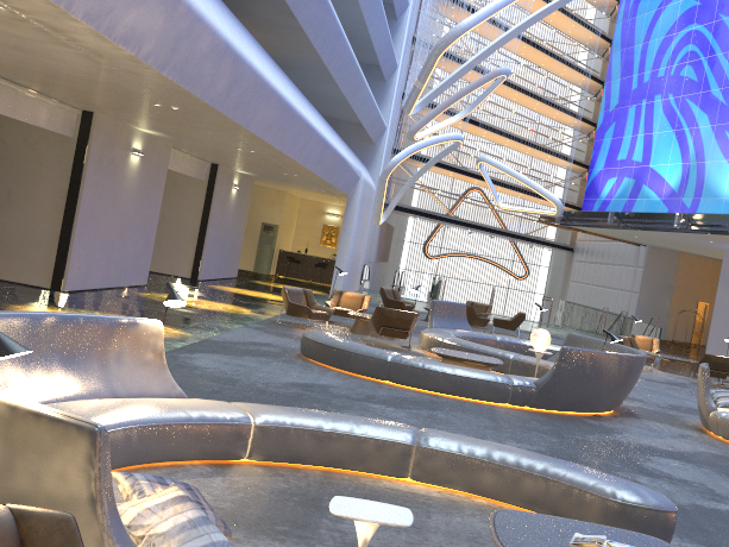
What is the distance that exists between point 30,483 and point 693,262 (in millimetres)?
48708

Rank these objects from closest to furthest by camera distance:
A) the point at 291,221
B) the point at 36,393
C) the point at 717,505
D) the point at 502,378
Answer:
the point at 36,393 < the point at 717,505 < the point at 502,378 < the point at 291,221

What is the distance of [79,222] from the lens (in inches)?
798

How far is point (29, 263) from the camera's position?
20.2 m

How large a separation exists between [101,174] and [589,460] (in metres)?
12.9

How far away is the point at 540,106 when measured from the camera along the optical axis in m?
59.4

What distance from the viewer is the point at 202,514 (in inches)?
181

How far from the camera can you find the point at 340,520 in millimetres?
7250

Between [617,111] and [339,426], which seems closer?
[339,426]

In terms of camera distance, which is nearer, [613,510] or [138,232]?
[613,510]

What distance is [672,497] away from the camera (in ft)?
33.1

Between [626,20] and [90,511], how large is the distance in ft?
141

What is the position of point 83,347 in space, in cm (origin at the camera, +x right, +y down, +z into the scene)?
(-210, 56, 806)

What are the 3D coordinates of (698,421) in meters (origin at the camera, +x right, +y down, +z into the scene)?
(5.51, 2.44, 17.11)

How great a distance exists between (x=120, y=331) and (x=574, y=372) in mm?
8134

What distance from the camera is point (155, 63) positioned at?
12.3 metres

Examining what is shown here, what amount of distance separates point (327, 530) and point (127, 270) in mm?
17763

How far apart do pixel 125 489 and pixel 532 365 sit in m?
14.2

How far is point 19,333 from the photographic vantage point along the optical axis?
24.6 ft

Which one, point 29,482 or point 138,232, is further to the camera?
point 138,232

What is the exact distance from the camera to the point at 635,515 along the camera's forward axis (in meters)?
7.73

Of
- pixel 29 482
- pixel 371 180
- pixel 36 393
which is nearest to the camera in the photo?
pixel 29 482

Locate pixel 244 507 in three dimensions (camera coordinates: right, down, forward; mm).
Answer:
(-803, 1571, 7177)
